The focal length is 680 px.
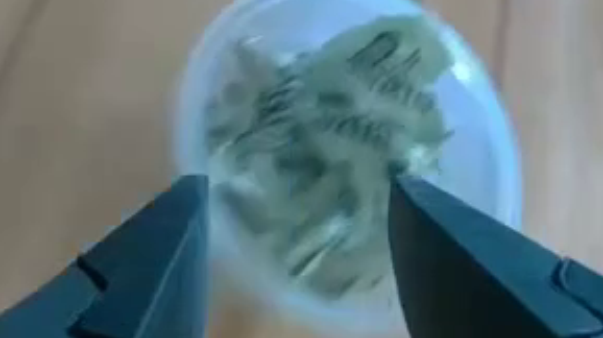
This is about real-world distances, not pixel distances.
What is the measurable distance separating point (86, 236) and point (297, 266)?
0.092 metres

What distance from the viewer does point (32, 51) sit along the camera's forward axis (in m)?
0.245

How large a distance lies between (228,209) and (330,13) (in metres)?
0.076

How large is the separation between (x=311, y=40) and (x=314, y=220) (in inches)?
2.57

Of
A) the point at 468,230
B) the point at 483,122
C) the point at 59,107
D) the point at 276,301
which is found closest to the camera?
the point at 468,230

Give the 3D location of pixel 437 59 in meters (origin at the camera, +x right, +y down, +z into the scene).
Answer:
(0.042, -0.034, 0.212)

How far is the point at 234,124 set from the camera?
18.3 centimetres

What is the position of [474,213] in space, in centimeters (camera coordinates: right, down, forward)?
(2.3, 0.6, 9.4)

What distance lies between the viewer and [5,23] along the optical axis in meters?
0.244

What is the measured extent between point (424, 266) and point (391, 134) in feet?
0.337

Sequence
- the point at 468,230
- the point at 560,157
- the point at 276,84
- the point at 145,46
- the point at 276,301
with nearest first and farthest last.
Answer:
the point at 468,230, the point at 276,301, the point at 276,84, the point at 145,46, the point at 560,157

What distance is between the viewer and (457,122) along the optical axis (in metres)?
0.222

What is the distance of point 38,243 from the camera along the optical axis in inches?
8.94

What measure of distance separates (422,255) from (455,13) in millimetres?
269

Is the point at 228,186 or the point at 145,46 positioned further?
the point at 145,46

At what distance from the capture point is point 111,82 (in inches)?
10.02

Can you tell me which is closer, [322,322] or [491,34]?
[322,322]

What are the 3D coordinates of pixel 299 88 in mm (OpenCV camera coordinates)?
(-1, -23, 193)

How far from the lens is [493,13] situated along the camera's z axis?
35.1cm

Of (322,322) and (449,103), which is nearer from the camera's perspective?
(322,322)

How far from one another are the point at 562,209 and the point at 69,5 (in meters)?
0.238

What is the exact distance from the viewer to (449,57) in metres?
0.215

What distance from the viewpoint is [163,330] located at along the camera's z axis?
0.074 meters
